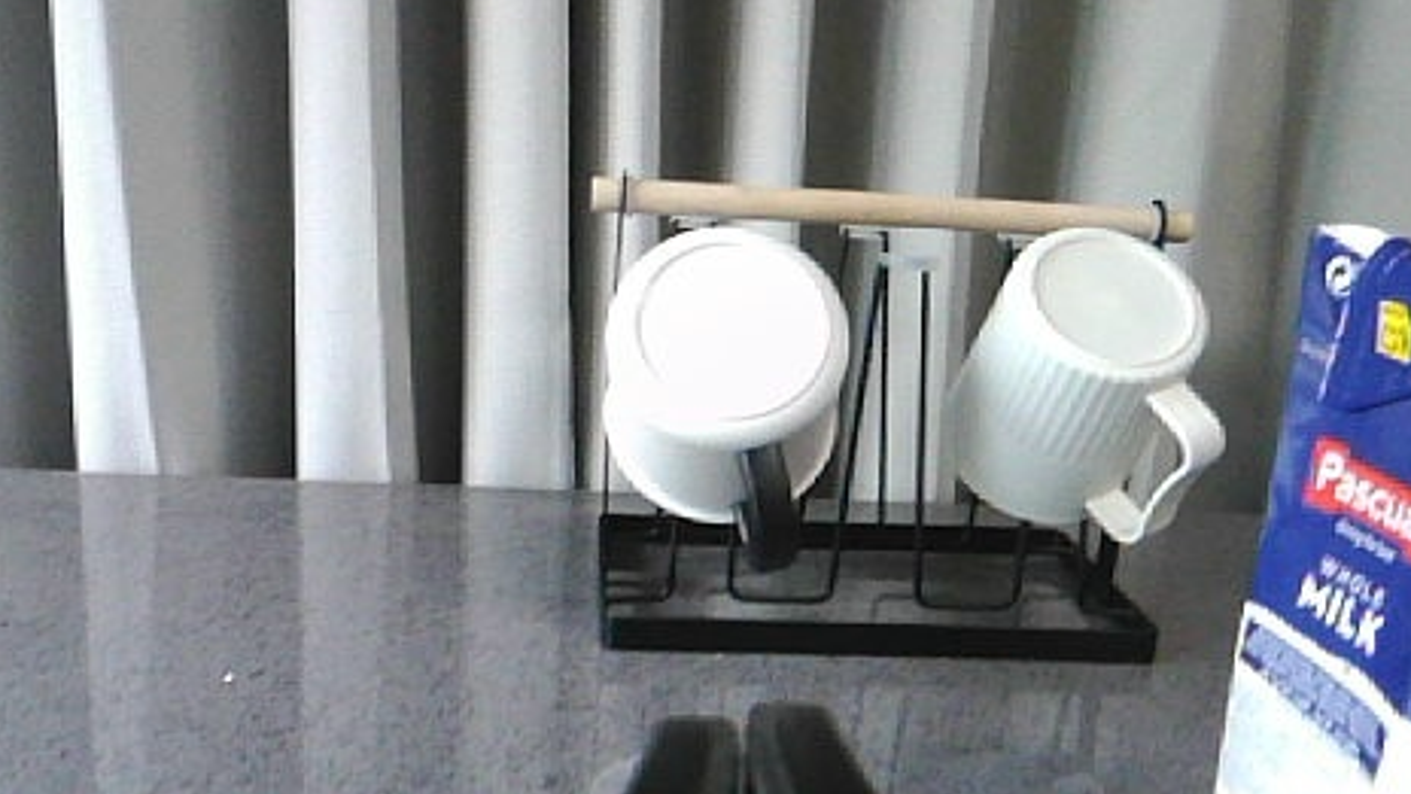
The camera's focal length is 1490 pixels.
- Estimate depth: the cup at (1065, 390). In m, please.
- approximately 0.540 m
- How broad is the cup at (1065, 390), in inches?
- approximately 3.8 in
